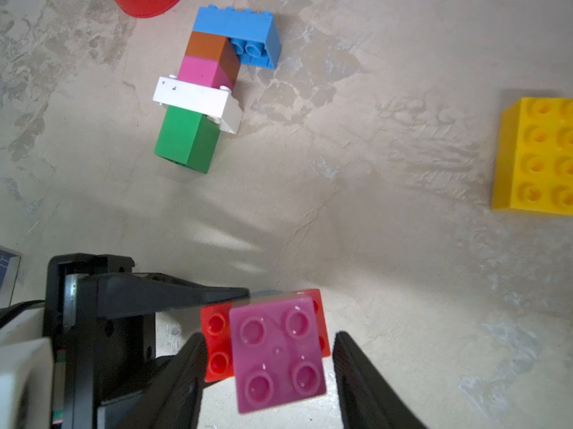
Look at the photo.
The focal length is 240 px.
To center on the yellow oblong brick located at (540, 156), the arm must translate right.
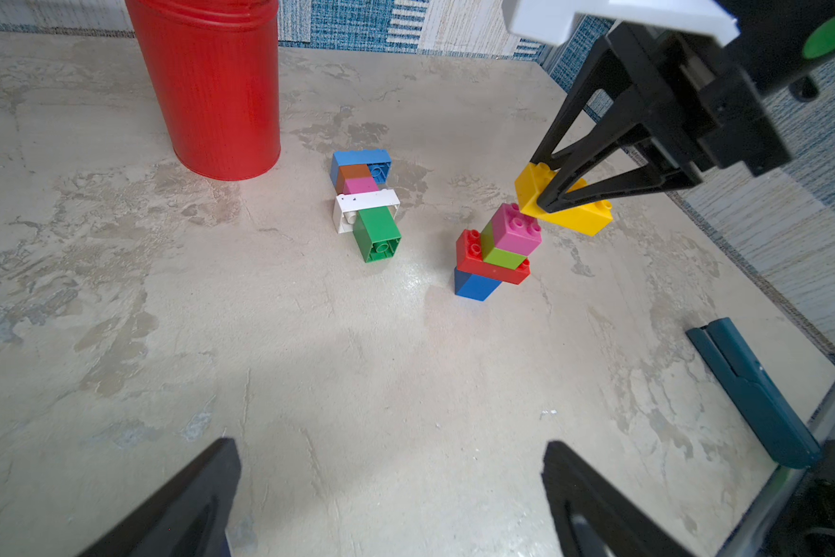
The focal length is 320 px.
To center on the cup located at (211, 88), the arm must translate left.
